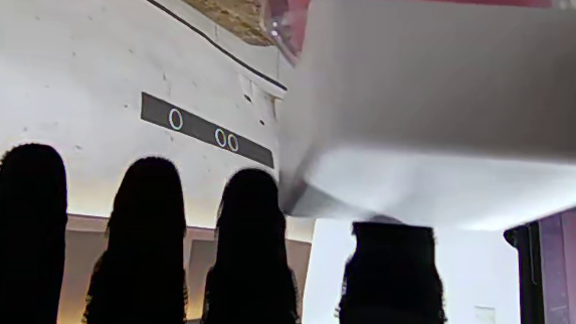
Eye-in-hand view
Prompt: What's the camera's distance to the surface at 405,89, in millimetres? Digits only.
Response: 89

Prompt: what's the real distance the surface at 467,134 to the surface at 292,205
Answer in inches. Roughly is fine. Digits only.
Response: 2

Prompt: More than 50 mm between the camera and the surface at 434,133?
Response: yes

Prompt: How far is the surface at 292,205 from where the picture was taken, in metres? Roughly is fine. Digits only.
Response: 0.12

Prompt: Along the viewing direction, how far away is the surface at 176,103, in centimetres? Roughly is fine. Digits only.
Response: 74

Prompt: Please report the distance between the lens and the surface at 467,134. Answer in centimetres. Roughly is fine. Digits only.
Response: 9

